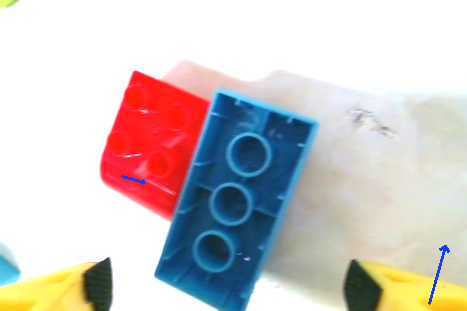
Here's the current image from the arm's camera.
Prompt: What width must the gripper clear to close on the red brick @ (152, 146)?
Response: Around 0.028 metres.

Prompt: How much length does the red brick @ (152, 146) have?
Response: Around 0.043 metres.

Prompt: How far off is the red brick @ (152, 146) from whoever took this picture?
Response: Around 0.108 metres.

